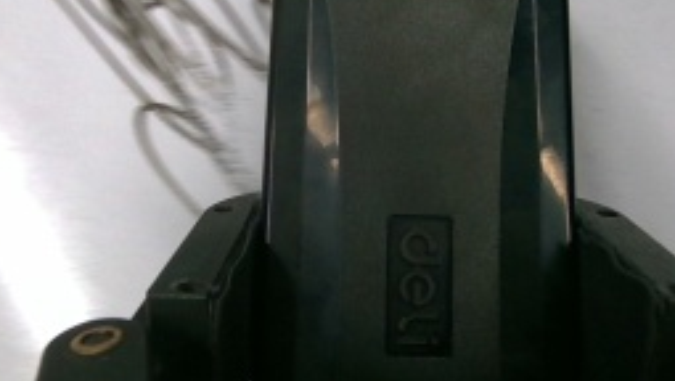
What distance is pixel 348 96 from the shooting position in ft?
0.267

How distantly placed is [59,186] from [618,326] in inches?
4.07

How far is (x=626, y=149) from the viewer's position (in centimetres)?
12.6

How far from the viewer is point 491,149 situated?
80 mm

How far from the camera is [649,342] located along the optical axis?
63 mm

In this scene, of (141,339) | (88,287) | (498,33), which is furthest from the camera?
(88,287)

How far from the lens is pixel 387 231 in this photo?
0.258 feet

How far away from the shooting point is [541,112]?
3.22 inches

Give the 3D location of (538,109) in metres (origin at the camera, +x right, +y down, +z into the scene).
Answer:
(0.029, -0.012, 0.082)

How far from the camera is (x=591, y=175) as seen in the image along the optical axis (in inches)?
4.91

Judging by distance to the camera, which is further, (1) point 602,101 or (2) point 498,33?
(1) point 602,101

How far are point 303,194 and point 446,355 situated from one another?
0.029 metres

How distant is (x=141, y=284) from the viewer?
11.4 cm

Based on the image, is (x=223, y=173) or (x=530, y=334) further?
(x=223, y=173)

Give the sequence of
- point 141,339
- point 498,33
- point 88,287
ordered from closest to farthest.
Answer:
point 141,339 → point 498,33 → point 88,287

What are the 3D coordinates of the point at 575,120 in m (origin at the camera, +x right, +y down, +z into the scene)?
(0.053, -0.016, 0.127)

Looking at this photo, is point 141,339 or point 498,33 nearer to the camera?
point 141,339

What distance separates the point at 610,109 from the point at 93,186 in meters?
0.112

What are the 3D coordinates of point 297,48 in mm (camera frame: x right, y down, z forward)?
(-6, -20, 82)

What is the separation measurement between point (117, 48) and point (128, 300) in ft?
0.171

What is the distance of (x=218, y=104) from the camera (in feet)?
0.394

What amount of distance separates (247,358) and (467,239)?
0.110 ft

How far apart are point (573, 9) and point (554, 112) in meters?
0.062
